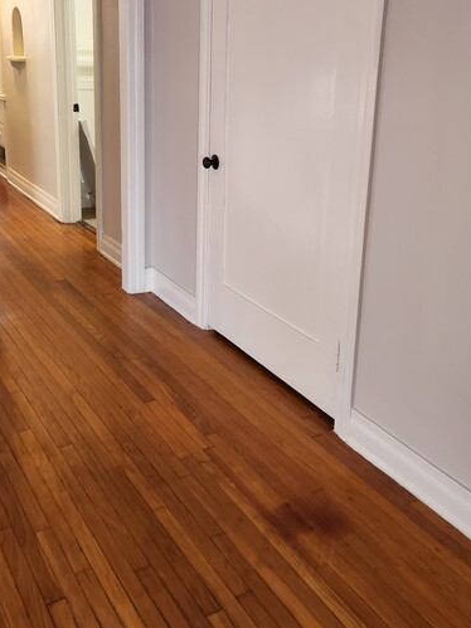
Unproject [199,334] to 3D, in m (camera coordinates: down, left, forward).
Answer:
(0.10, 0.18, 3.67)

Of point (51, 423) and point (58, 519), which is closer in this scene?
point (58, 519)

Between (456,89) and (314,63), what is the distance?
707 mm

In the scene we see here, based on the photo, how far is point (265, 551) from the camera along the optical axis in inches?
87.8

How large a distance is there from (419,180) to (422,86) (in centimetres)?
29

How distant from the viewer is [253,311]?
10.7ft

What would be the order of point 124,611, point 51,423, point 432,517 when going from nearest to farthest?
point 124,611, point 432,517, point 51,423

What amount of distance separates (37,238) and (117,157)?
1.00 m

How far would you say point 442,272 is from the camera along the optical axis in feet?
7.28

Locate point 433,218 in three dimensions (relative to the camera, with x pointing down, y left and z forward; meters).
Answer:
(-0.30, -0.62, 2.20)

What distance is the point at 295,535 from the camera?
230cm

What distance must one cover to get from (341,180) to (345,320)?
519 millimetres

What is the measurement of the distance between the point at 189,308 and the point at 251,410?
98cm

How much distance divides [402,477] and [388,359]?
409mm

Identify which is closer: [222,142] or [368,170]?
[368,170]

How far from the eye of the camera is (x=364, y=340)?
262cm

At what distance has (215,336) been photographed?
11.9 feet

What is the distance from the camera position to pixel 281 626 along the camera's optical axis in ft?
6.48

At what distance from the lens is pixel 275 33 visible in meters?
2.75

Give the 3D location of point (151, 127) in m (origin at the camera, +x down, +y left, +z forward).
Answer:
(-1.02, 0.46, 3.85)

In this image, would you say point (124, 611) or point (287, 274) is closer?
point (124, 611)

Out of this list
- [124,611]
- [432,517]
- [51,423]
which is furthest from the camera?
[51,423]

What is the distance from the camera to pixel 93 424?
9.33ft
